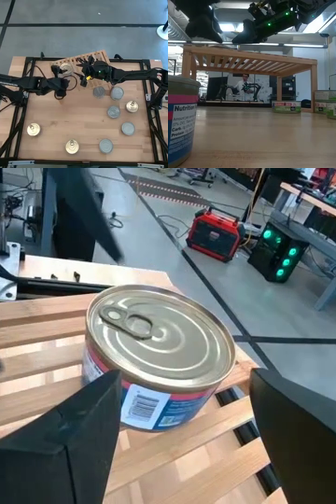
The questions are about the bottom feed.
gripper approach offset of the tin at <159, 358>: 40 mm
